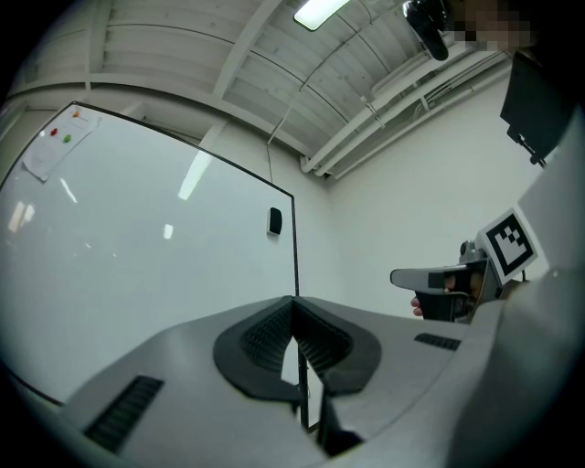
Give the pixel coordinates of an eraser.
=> (274, 220)
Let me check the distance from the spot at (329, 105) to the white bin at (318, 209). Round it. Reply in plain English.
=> I can't answer that: there isn't a white bin in the photo.
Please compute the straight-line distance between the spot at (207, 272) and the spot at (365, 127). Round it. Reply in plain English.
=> Approximately 1.89 m.
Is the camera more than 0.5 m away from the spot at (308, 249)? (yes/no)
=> yes
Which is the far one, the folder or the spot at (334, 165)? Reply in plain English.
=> I don't see any folder in this image.
